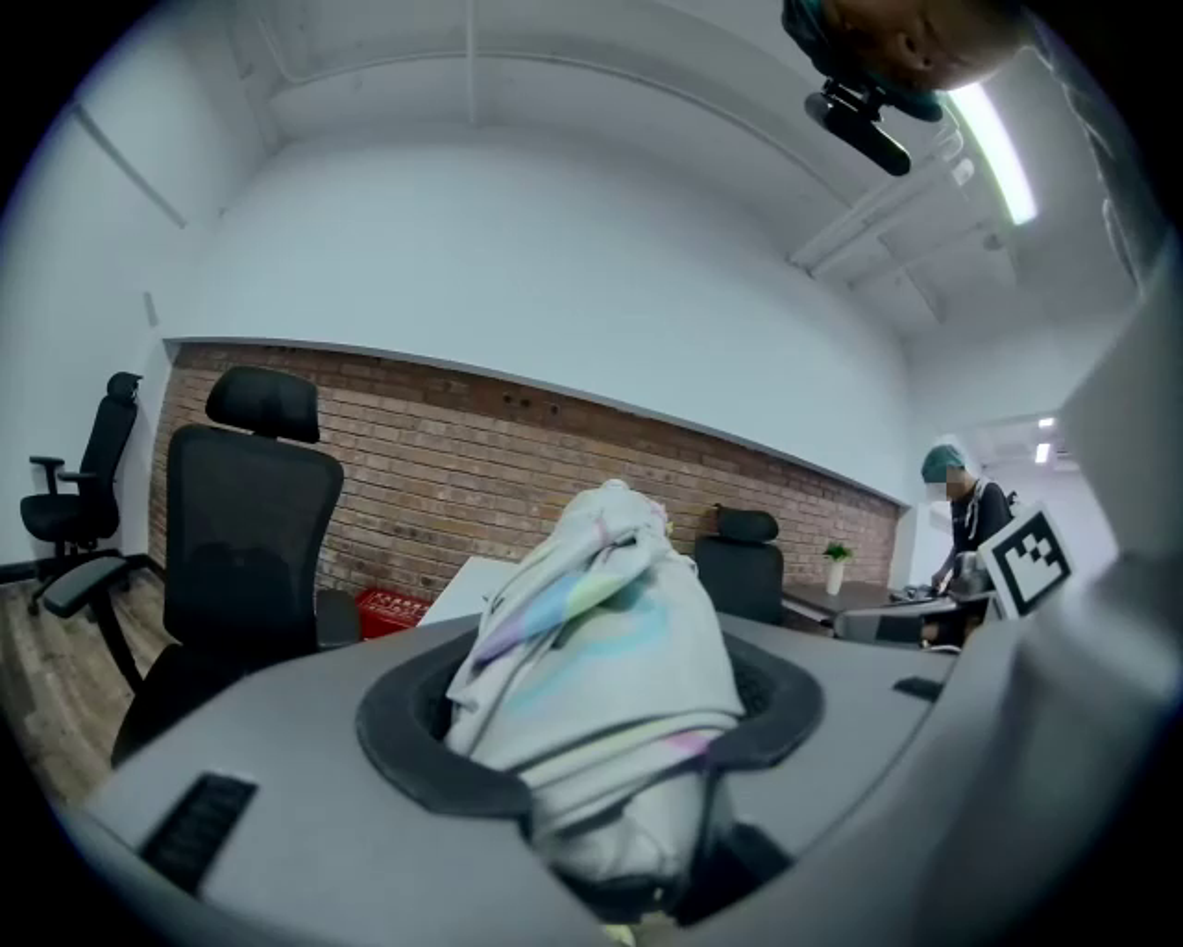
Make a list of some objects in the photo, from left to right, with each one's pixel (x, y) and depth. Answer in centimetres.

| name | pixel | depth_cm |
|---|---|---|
| red plastic basket | [383, 613] | 76.7 |
| black office chair | [740, 568] | 109.8 |
| potted green plant | [838, 553] | 118.8 |

